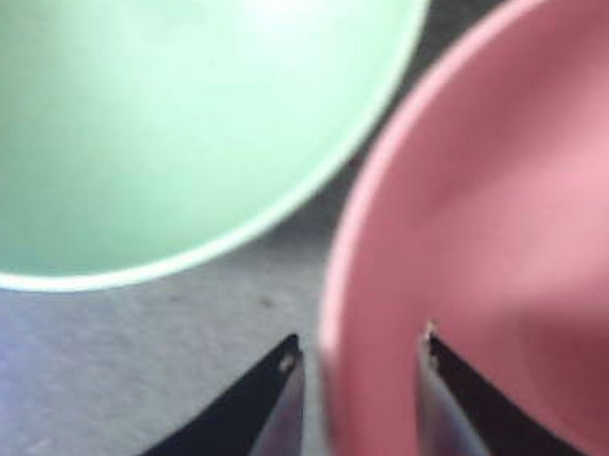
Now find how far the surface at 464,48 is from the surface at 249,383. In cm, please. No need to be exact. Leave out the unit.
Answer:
6
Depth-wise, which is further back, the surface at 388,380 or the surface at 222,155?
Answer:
surface at 222,155
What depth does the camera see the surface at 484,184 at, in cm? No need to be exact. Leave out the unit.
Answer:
17
